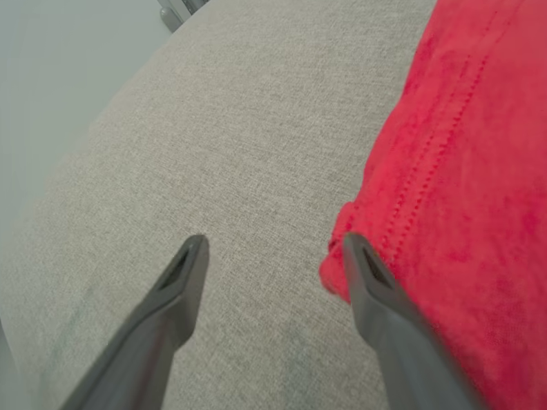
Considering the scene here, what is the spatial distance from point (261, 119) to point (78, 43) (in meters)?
0.810

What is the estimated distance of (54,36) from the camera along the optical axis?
0.763m

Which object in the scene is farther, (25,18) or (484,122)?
(25,18)

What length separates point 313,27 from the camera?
0.261m

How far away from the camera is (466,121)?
0.102m

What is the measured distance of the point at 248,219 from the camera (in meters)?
0.183

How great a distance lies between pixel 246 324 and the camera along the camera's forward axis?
15.2 cm

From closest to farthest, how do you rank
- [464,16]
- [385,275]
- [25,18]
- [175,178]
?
[385,275] → [464,16] → [175,178] → [25,18]

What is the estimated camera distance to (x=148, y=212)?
9.22 inches

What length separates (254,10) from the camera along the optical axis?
0.343 meters

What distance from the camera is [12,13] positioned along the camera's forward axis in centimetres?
69.7

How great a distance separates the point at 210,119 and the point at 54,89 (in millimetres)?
737

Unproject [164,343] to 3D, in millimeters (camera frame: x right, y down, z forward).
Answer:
(-24, 30, 72)

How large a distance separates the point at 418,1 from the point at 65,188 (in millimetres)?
343

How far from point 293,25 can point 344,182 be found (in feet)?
0.579

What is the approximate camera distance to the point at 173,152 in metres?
0.257

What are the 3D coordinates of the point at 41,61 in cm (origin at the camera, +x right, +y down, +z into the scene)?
(-52.8, -32.8, 75.4)

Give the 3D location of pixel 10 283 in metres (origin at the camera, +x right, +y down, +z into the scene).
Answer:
(-0.246, 0.073, 0.303)

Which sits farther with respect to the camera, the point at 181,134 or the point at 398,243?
the point at 181,134

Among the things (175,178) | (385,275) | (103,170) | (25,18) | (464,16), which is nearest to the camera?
(385,275)

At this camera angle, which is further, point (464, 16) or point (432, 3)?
point (432, 3)

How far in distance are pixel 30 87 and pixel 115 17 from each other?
0.913 ft

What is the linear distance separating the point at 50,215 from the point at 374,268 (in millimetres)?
334
